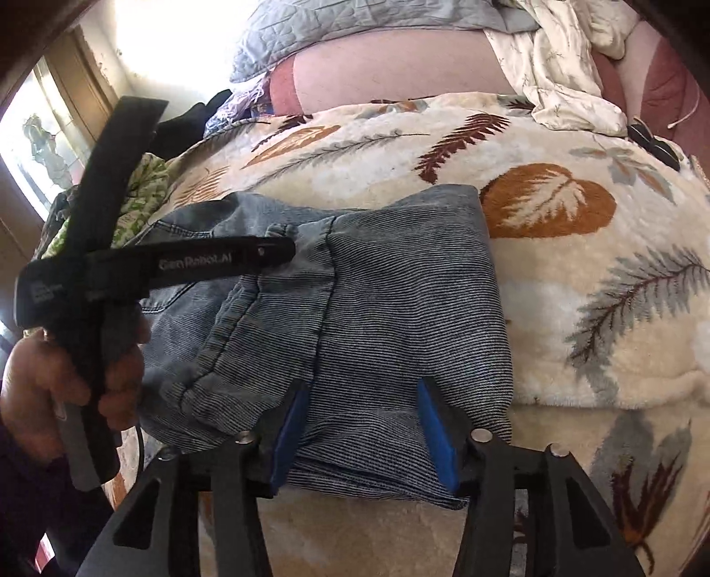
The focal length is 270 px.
Distance of the folded pants at x=391, y=289 from the lens? Roughly is fine.
14 centimeters from the camera.
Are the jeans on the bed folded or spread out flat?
Folded up
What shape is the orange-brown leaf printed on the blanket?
It is a broad, rounded heart shape.
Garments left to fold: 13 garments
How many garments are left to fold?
13 garments
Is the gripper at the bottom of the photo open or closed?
Open
